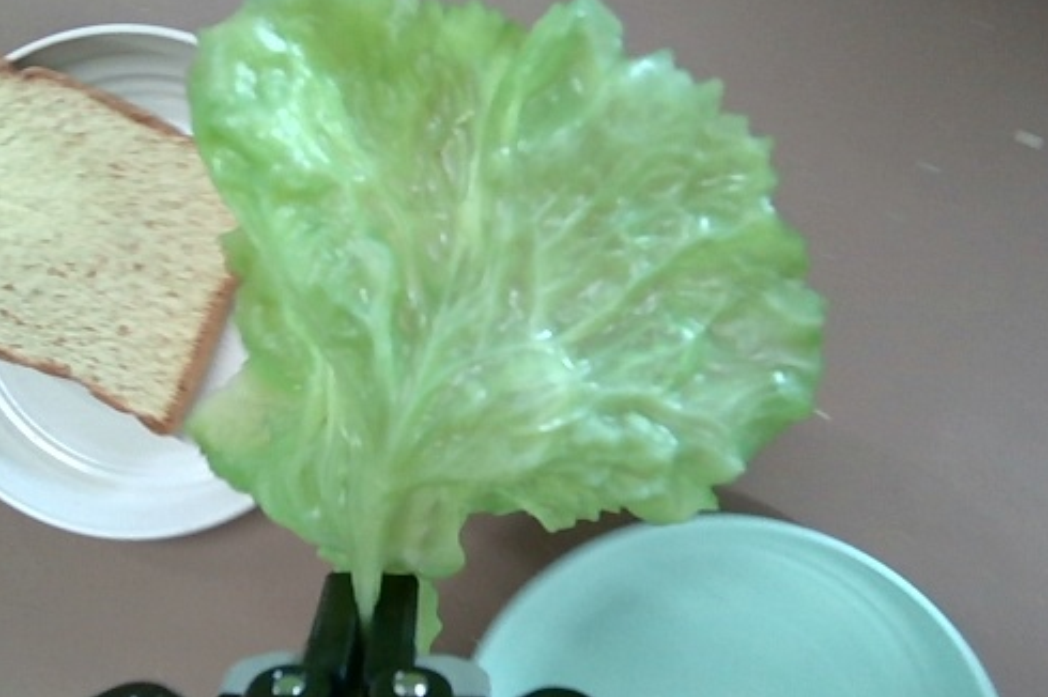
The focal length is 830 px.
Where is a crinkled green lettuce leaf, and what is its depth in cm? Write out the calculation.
Pixel: (525, 296)
Opposite edges: (238, 277), (805, 277)
Size in pixels = 805 - 238 = 567 px
Physical size ≈ 10.0 cm
Depth = focal length · physical size / size in pixels = 830 · 10.0 / 567 = 14.6 cm
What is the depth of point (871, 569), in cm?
29.7
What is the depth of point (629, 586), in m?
0.32
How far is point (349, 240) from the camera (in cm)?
13.7
